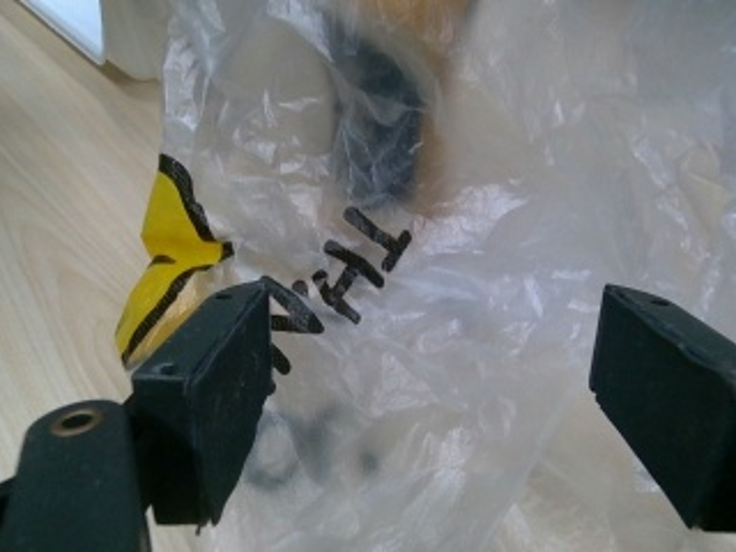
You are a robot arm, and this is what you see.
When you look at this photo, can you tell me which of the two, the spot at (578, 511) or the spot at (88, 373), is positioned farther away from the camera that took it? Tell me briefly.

The spot at (88, 373).

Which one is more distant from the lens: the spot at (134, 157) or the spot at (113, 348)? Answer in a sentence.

The spot at (134, 157) is further.

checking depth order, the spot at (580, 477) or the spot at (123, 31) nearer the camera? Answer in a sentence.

It looks like the spot at (580, 477) is nearer.

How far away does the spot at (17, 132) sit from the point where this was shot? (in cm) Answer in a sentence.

The spot at (17, 132) sits about 30.4 cm away.

